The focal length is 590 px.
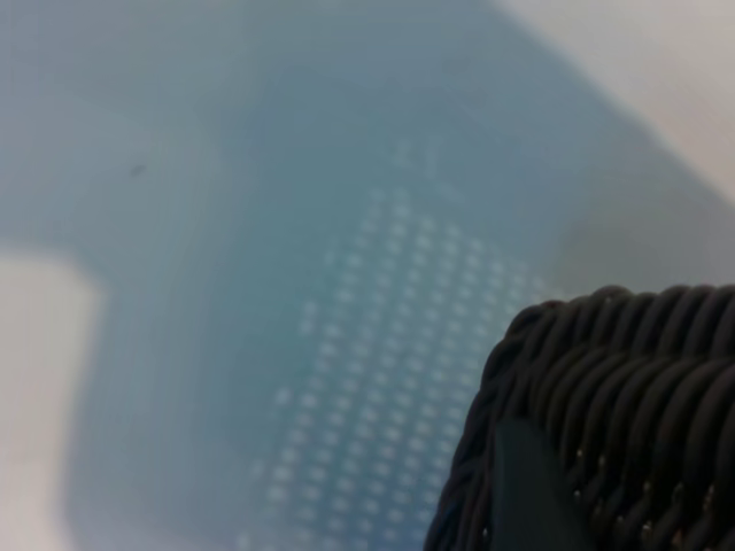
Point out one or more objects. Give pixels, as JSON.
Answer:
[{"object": "woven wall", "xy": [626, 344]}]

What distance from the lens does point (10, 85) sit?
0.441 ft

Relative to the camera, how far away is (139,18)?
14.4 centimetres

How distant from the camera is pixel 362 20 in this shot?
167 mm

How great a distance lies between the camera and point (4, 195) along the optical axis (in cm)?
13.7
